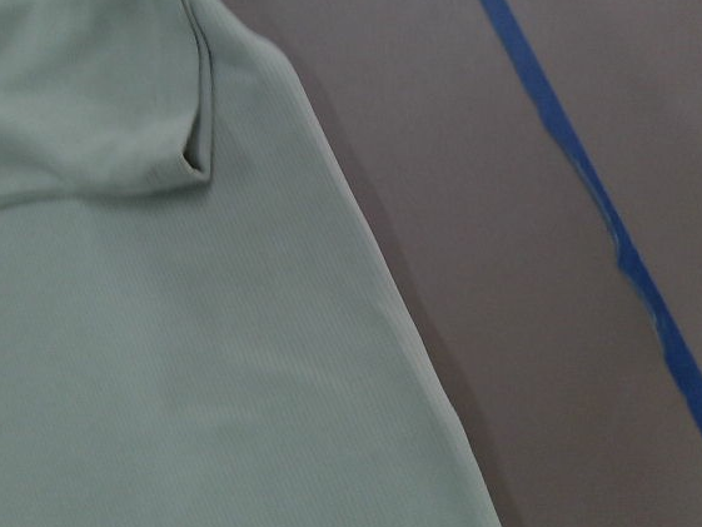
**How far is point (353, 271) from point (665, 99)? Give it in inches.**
5.7

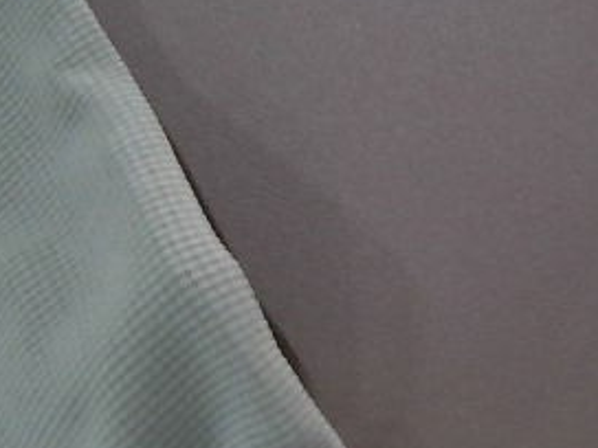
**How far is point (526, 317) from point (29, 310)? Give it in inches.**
3.6

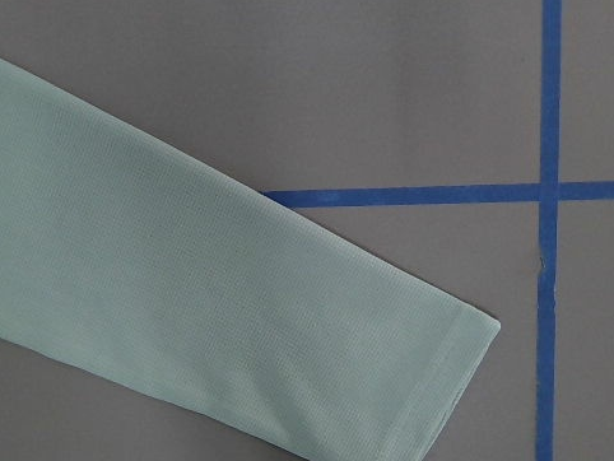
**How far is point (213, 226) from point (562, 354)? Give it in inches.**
8.3

